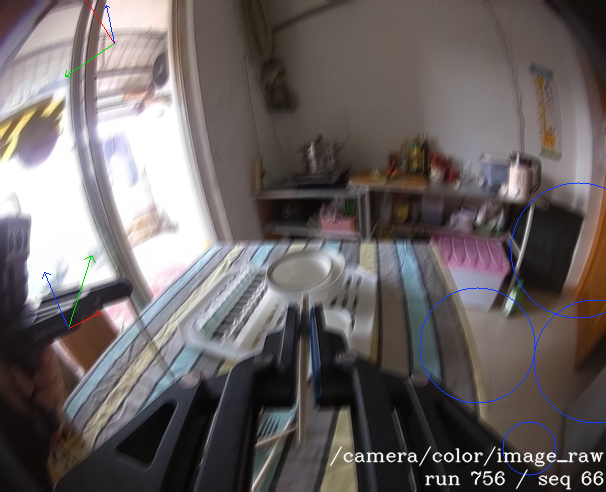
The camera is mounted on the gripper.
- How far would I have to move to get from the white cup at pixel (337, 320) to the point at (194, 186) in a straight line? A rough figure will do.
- My estimate is 127 centimetres.
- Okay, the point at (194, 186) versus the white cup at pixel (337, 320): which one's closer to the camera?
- It looks like the white cup at pixel (337, 320) is nearer.
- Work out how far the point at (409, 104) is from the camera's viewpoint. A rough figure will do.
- That's 120 centimetres.
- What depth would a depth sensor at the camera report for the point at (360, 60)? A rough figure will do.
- Maybe 117 centimetres.
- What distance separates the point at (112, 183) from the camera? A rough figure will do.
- Maybe 188 centimetres.
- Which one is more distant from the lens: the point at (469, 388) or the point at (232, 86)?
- The point at (232, 86) is the more distant one.
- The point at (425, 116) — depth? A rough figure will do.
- Estimated at 119 centimetres.
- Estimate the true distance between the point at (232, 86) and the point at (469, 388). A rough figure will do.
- Around 170 centimetres.
